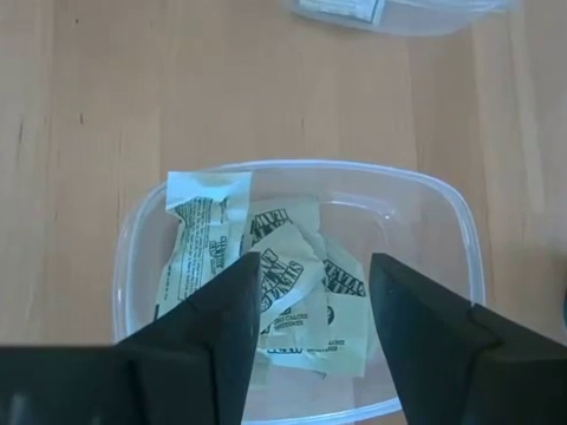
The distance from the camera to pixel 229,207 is 14.8 centimetres.
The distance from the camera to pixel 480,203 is 23.0 centimetres.
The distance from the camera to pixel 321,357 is 17.4 centimetres.
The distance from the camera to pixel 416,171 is 21.9 centimetres.
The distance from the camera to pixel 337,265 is 18.1 centimetres.
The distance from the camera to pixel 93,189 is 17.0 centimetres.
